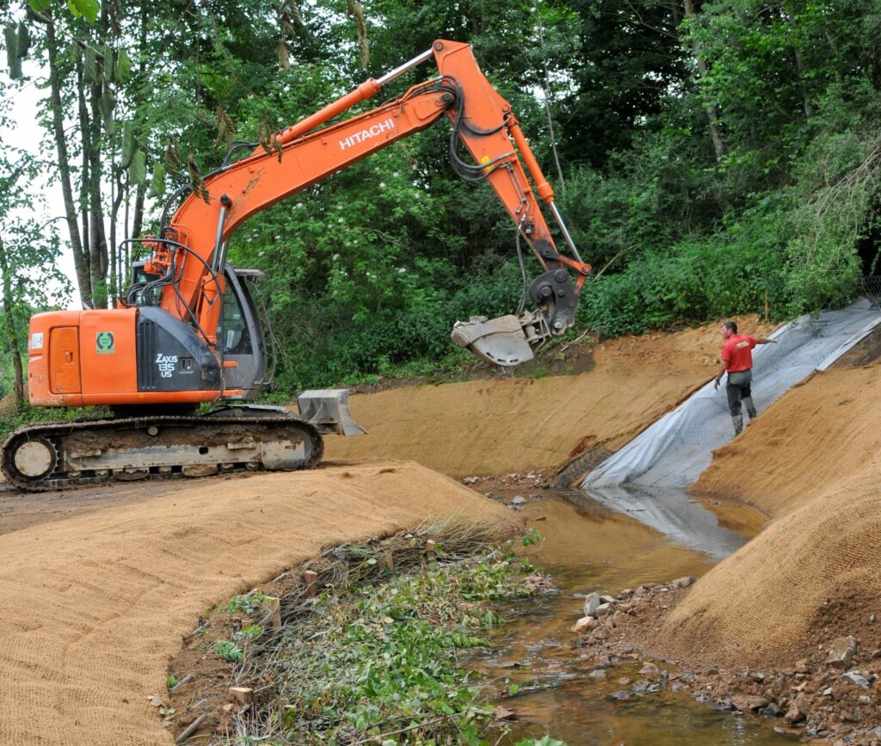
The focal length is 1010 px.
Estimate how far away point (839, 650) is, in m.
5.570
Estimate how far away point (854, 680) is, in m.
5.359
